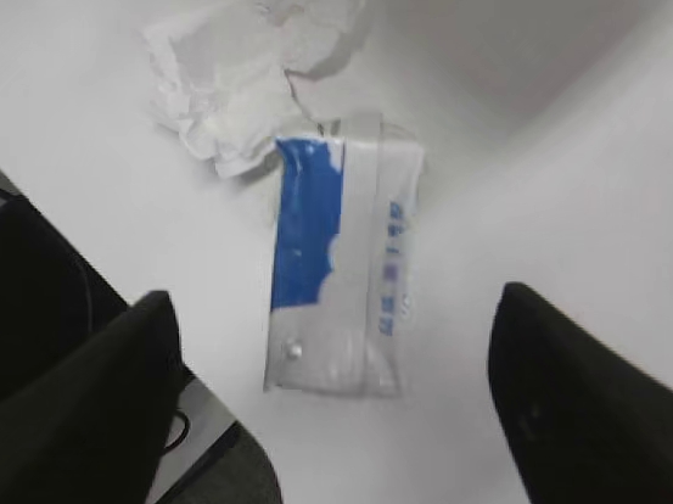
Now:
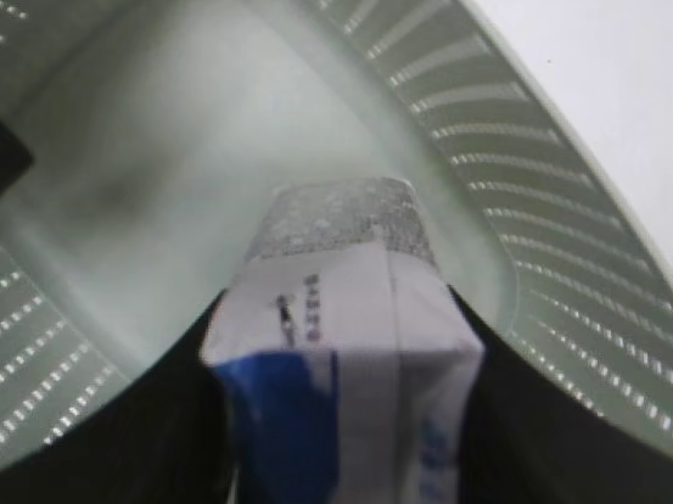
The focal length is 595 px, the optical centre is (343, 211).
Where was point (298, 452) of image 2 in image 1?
moved
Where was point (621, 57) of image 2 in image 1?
out of view
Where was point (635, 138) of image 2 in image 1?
out of view
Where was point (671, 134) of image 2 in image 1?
out of view
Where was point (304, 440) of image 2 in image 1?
moved
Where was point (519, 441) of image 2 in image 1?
on the gripper
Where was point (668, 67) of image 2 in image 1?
out of view
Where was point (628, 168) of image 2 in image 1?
out of view
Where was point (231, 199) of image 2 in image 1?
out of view
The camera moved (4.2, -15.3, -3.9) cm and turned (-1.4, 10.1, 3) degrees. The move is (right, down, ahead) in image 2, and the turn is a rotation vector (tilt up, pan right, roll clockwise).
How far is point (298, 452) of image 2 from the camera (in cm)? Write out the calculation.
In image 1: it moved, so can't triangulate
Depth by eye ≈ 8.7 cm
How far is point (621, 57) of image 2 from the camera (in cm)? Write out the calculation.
In image 1: out of view, so can't triangulate
Depth by eye ≈ 27.2 cm
